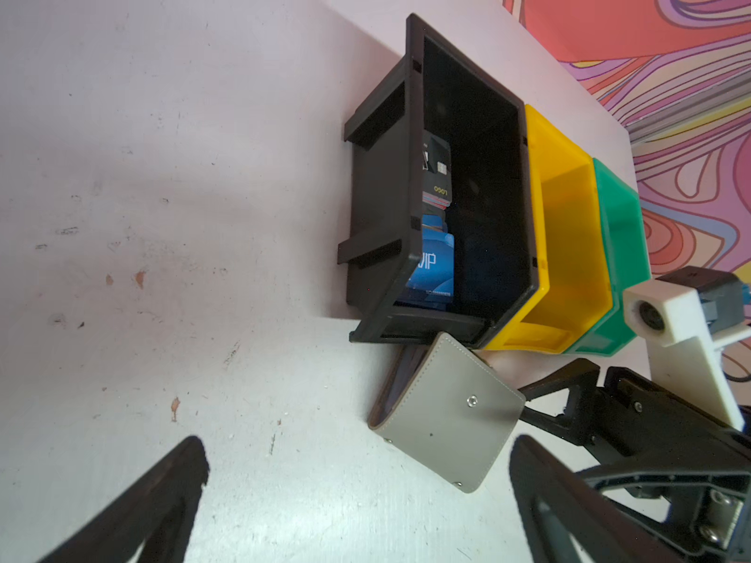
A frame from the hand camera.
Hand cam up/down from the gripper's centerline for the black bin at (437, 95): up
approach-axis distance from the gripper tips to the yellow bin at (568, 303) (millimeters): 197
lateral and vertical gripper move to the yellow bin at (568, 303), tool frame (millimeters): 207 to the right, then 70 down
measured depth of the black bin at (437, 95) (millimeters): 232
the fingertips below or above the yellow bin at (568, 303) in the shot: below
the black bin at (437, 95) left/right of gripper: right
